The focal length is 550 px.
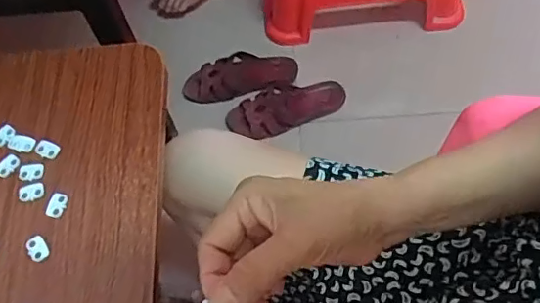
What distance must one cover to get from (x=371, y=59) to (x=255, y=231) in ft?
2.985

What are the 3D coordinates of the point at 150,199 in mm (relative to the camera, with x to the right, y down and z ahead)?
(-90, 36, 412)

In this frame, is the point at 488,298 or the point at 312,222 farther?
the point at 488,298

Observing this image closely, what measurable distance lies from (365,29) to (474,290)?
0.829 meters

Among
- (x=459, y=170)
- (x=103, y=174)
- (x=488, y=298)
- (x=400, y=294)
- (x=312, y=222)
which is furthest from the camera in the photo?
(x=400, y=294)

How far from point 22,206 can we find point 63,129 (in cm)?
6.9

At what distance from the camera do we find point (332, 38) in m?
1.151

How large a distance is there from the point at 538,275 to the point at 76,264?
12.67 inches

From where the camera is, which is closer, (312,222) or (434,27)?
(312,222)

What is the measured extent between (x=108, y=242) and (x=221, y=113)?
0.677m

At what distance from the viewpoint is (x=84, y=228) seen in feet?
1.335

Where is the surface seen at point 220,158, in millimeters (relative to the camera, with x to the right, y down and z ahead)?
(-50, 7, 553)

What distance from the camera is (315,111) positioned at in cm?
101.7

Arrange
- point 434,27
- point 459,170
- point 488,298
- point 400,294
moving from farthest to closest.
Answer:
point 434,27 → point 400,294 → point 488,298 → point 459,170

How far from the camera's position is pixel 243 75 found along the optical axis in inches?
42.36

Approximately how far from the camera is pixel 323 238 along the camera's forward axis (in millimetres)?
296

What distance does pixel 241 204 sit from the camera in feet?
1.060

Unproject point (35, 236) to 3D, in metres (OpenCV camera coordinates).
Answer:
(-0.172, 0.062, 0.404)

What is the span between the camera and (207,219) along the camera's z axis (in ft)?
1.830

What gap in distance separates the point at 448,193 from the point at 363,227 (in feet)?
0.207

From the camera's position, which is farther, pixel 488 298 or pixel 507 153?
pixel 488 298

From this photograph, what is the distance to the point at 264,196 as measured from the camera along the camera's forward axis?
321 mm

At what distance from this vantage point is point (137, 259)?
0.397 meters
